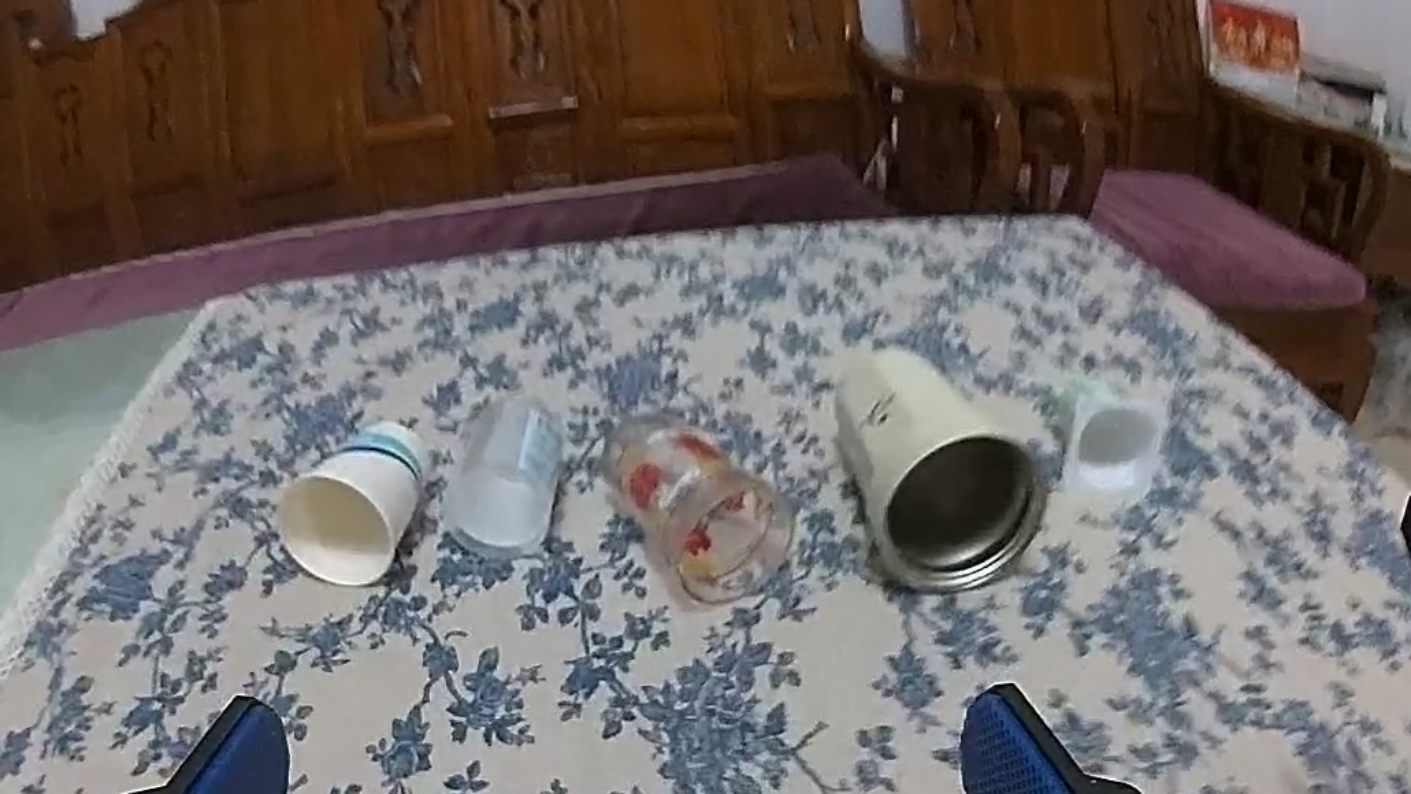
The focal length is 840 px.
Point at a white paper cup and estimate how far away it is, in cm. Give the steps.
Location: (352, 501)
Endpoints: (325, 458), (393, 563)
Size in the image = √((393 − 325)² + (563 − 458)²) = 125 px
Actual size ≈ 6.5 cm
Depth = focal length × actual size / size in the image = 840 × 6.5 / 125 = 43.7 cm
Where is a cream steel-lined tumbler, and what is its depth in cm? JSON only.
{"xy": [938, 471], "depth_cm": 40.1}
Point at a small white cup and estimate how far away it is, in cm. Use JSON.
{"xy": [1111, 446], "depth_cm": 44.5}
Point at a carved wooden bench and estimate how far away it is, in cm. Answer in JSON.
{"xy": [630, 54], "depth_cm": 133.5}
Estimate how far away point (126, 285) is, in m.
1.25
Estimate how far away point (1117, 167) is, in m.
1.42
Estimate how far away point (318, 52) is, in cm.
129.7
